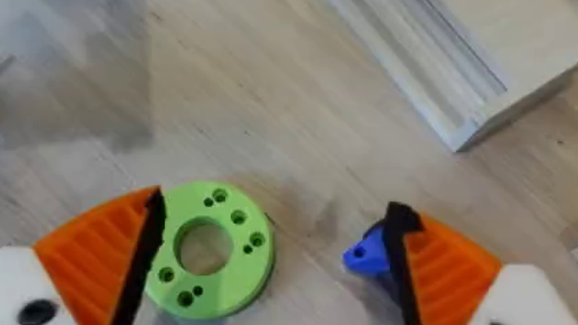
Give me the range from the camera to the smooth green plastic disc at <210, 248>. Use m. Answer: 0.325
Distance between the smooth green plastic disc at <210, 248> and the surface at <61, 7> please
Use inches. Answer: 9.0
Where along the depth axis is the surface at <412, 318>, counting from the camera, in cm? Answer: 16.7
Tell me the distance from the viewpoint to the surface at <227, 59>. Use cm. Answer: 38.6
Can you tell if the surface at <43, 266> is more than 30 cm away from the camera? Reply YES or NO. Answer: NO.
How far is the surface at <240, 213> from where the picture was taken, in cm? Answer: 32.5
